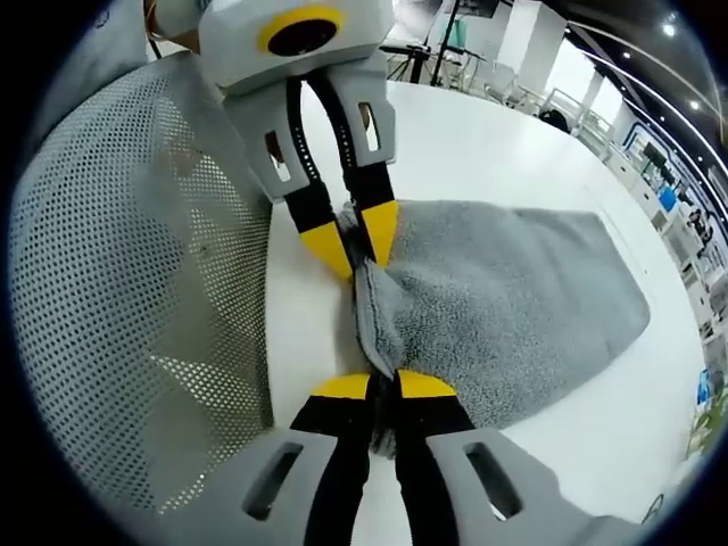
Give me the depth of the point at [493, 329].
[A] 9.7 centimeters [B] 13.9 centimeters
[B] 13.9 centimeters
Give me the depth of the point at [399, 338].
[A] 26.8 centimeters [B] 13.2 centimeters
[B] 13.2 centimeters
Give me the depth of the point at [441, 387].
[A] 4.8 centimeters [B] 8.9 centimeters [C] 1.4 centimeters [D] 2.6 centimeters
[B] 8.9 centimeters
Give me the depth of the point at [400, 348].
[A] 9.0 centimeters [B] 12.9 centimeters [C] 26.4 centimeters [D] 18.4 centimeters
[B] 12.9 centimeters
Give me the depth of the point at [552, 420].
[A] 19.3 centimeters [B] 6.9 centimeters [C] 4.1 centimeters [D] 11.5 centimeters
[D] 11.5 centimeters
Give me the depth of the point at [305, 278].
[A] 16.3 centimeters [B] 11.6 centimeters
[A] 16.3 centimeters
